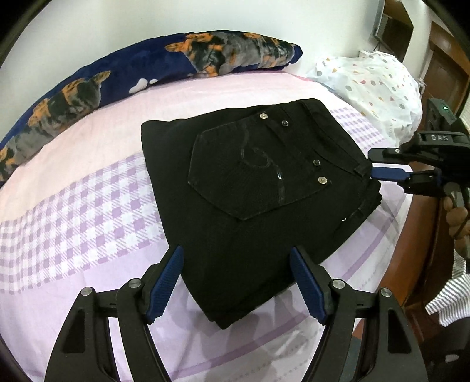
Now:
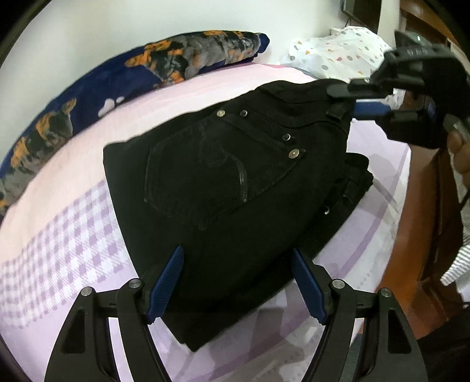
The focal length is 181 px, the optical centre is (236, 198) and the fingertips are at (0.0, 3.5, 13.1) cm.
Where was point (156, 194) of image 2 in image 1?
[199, 179]
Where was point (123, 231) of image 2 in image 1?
[159, 208]
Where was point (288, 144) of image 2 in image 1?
[317, 169]
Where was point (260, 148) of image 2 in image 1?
[296, 164]
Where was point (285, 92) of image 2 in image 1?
[320, 116]
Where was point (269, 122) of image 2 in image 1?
[304, 142]
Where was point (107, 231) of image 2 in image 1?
[134, 205]
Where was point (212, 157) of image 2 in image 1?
[254, 158]
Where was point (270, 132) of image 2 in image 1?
[304, 152]
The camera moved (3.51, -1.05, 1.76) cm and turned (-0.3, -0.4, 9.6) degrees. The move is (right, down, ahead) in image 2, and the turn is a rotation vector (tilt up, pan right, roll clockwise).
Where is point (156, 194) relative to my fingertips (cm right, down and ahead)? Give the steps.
Same point in image 1: (199, 179)
Lens distortion: too large to triangulate
Depth ≈ 14.0 cm
Right of the camera ≈ -6.7 cm
Down from the camera ≈ -0.4 cm
Offset = (right, down, depth) - fingertips = (-6.7, -0.4, 14.0) - (0.0, 3.5, 13.1) = (-6.7, -3.9, 0.9) cm
If I closed now, would that point be between the fingertips? no
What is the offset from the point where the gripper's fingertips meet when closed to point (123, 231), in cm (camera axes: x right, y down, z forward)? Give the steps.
Same point in image 1: (159, 208)
Lens distortion: too large to triangulate
Depth ≈ 13.5 cm
Right of the camera ≈ -10.0 cm
Down from the camera ≈ 2.9 cm
Offset = (right, down, depth) - fingertips = (-10.0, 2.9, 13.5) - (0.0, 3.5, 13.1) = (-10.0, -0.6, 0.4) cm
If I closed now, would that point be between the fingertips? no
